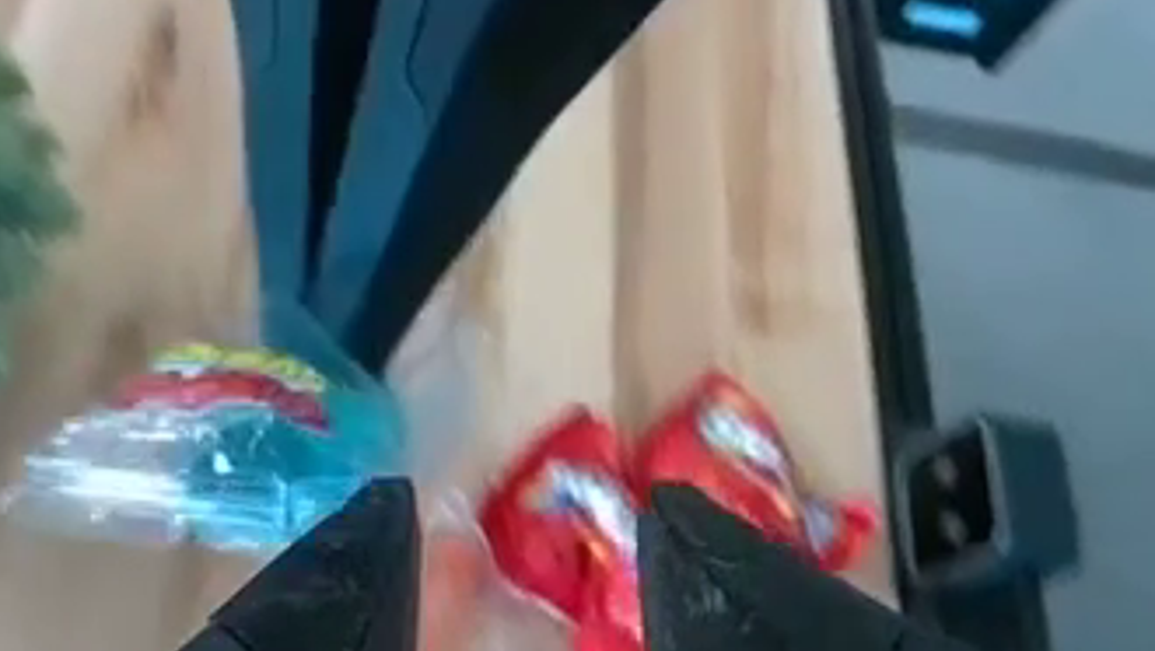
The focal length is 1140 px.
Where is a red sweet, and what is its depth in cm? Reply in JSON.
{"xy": [554, 509], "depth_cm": 33.4}
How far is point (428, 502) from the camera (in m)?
0.348
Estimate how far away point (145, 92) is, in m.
0.400
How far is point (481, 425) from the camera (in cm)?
36.3
